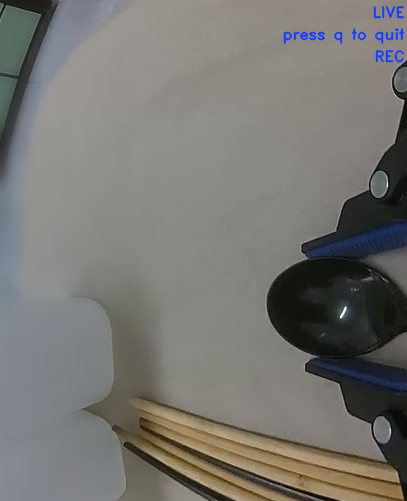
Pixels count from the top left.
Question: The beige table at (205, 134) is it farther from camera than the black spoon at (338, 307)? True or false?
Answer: True.

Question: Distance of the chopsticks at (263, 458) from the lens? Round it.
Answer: In this image, the depth of the chopsticks at (263, 458) is roughly 5 in.

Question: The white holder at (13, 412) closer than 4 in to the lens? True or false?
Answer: False.

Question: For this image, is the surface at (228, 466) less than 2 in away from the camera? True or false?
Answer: False.

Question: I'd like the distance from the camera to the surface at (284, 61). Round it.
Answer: Measured from the camera, the surface at (284, 61) is 5 in away.

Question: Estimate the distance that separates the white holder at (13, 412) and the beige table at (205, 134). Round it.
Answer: Measured point to point, the white holder at (13, 412) and the beige table at (205, 134) are 6 in apart.

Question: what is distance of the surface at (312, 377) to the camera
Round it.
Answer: The distance between the lens and the surface at (312, 377) is 5 in.

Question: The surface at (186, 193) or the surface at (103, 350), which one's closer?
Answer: In this photo, of the surface at (103, 350) and the surface at (186, 193), the one closer to the camera is the surface at (186, 193).

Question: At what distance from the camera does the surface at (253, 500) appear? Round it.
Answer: From the viewpoint of this photo, the surface at (253, 500) is 5 in away.

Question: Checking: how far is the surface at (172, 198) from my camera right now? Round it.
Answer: The range from the camera to the surface at (172, 198) is 7 in.

